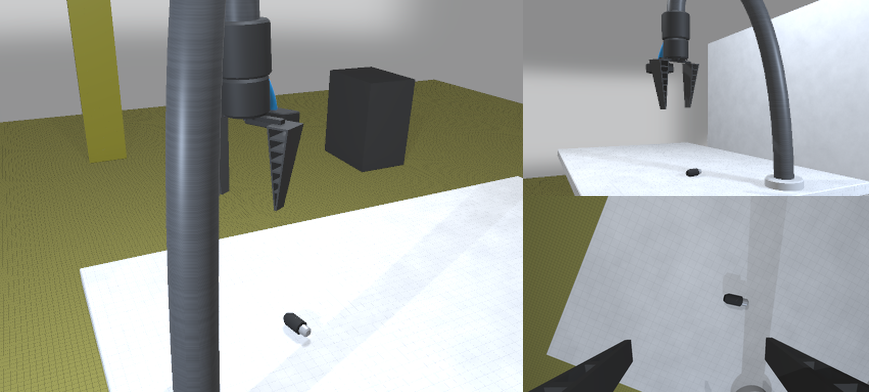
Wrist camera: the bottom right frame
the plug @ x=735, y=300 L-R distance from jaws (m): right by 0.07
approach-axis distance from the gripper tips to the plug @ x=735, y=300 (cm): 17
